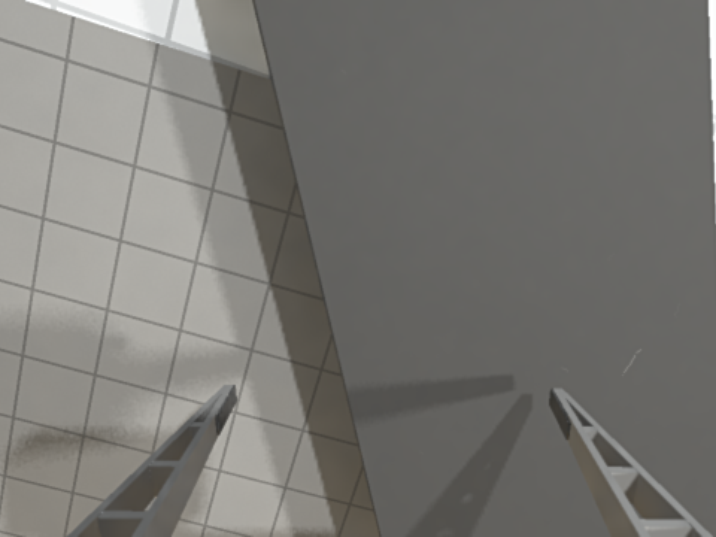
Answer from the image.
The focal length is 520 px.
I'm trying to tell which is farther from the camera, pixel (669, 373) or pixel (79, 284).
Pixel (79, 284)
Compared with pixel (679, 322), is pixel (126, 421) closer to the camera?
No
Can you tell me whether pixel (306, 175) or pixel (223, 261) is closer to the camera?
Pixel (306, 175)
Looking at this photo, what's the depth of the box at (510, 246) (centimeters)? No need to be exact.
15 cm
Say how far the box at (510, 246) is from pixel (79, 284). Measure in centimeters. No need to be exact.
16 cm
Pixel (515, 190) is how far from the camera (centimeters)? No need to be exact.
15 cm
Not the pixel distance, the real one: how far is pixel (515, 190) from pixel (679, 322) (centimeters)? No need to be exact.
7 cm
